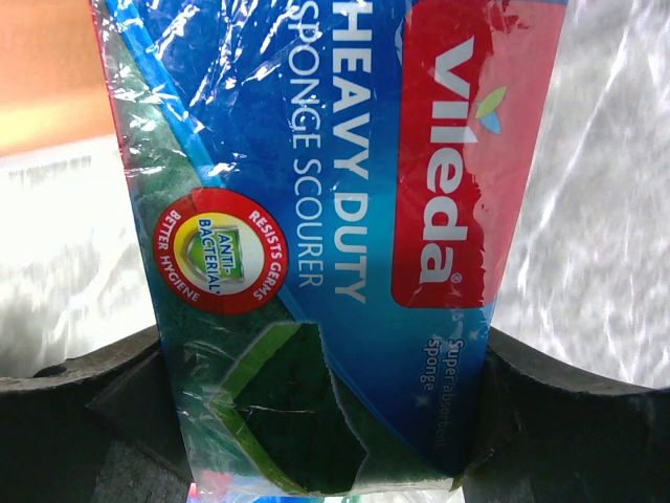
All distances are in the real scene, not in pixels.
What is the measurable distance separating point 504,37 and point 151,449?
0.338 ft

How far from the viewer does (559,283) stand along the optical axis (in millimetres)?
258

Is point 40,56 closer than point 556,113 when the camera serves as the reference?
Yes

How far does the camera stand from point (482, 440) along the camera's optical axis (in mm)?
90

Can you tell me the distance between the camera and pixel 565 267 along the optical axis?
257 millimetres

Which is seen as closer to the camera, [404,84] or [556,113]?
[404,84]

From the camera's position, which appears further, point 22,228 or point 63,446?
point 22,228

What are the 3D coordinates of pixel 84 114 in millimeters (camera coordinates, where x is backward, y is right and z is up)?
(-199, -127, 66)

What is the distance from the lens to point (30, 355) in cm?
21.9

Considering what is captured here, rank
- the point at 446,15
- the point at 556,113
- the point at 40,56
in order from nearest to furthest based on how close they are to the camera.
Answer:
1. the point at 446,15
2. the point at 40,56
3. the point at 556,113

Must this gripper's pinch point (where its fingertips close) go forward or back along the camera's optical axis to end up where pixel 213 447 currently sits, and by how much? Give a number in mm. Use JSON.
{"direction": "back", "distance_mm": 57}

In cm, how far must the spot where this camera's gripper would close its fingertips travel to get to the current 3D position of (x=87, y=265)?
14.5

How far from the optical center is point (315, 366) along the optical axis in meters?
0.08

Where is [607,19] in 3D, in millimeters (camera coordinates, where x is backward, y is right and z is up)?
(-231, 150, 131)

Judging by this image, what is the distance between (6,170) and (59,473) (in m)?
0.20

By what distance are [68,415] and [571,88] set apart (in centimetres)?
27.3

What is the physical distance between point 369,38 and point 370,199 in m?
0.03

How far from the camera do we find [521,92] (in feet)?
0.22

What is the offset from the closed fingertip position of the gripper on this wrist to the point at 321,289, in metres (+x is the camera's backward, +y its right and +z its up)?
(0.073, 0.001, 0.011)

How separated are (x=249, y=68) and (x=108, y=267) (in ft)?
0.63

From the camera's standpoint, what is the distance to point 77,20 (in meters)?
0.18

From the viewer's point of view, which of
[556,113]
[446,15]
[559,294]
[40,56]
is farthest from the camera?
[559,294]

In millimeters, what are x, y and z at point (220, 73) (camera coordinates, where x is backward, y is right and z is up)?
(-63, -19, 27)

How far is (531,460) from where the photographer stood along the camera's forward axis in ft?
0.22

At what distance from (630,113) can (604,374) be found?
0.17 meters

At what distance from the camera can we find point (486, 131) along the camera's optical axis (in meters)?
0.07

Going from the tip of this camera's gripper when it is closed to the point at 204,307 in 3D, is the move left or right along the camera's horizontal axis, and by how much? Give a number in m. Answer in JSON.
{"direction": "left", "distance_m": 0.021}
